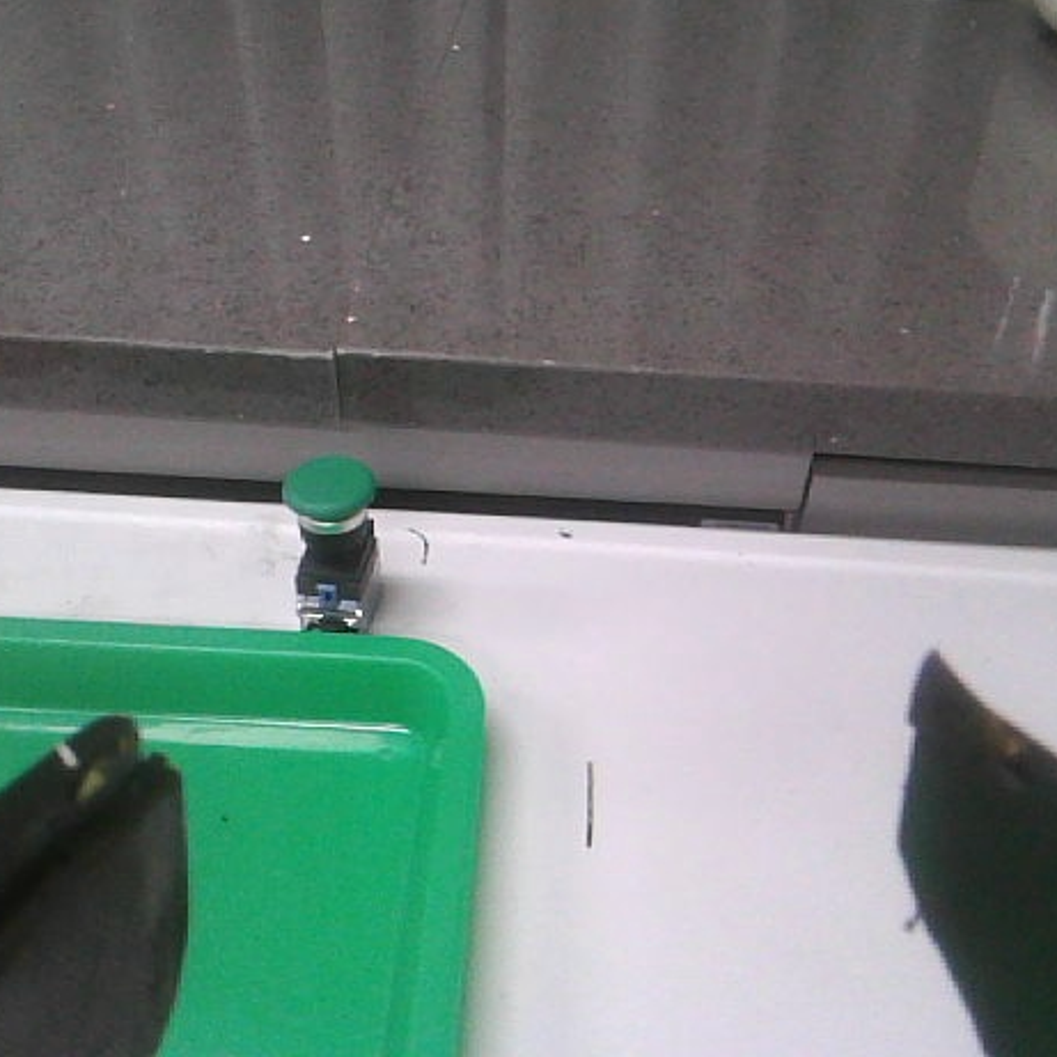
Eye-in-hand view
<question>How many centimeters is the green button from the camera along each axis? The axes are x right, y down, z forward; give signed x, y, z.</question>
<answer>(-7.6, 0.4, 46.3)</answer>
